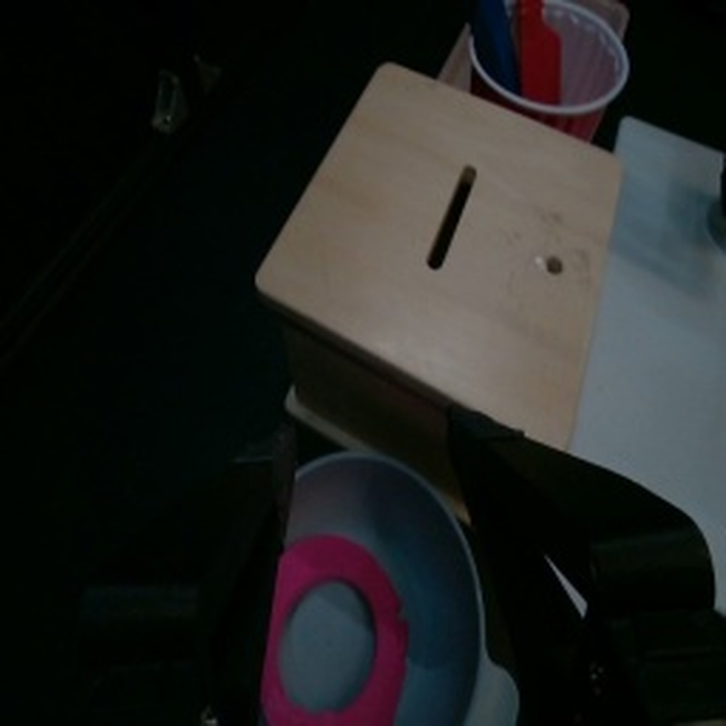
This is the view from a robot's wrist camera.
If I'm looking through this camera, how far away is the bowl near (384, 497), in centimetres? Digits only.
27.9
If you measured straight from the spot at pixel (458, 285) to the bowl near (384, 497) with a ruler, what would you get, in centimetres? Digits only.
10.8
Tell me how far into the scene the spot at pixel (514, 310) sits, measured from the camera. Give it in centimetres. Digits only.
24.6
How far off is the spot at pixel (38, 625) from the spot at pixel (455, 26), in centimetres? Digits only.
60.0
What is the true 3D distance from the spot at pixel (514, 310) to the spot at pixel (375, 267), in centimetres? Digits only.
8.0
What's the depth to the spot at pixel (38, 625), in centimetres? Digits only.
29.4
